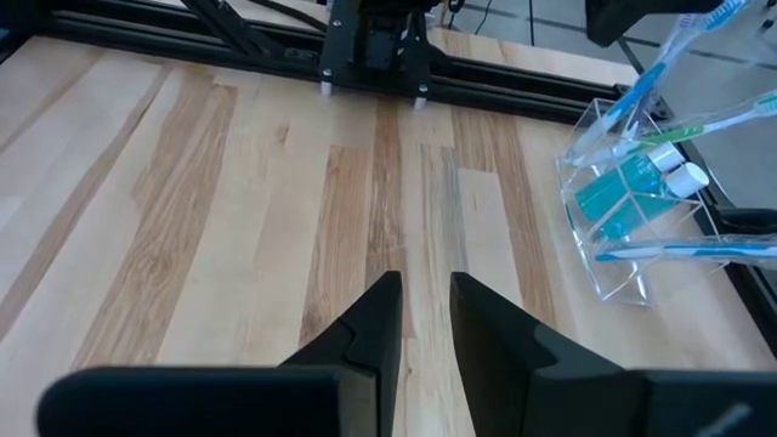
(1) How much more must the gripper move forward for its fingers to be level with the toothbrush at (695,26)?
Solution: ~11.3 in
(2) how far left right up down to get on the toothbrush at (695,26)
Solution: right 10.2 in; up 3.7 in
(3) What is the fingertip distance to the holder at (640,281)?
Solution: ~13.3 in
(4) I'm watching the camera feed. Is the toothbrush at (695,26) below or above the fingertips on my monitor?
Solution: above
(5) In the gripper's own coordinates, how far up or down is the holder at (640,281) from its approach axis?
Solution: down 4.9 in
